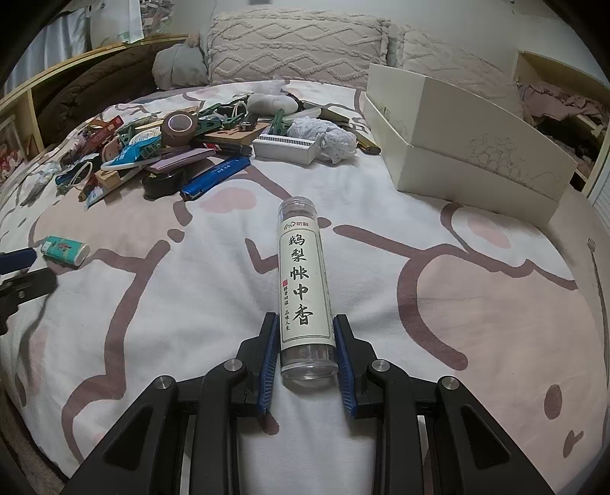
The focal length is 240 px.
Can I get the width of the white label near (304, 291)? 21 mm
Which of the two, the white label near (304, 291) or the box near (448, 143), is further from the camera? the box
